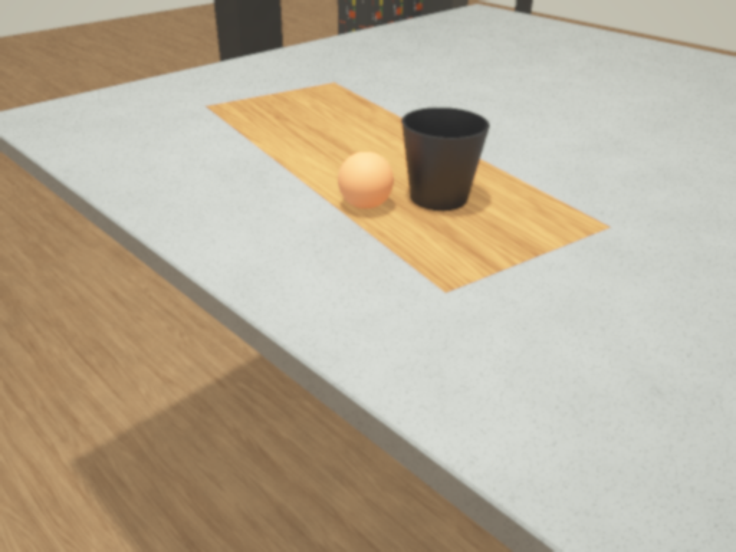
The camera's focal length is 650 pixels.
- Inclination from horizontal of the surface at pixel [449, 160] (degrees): 81°
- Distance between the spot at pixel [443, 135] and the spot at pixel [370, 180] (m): 0.11m
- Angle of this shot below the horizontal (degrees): 34°
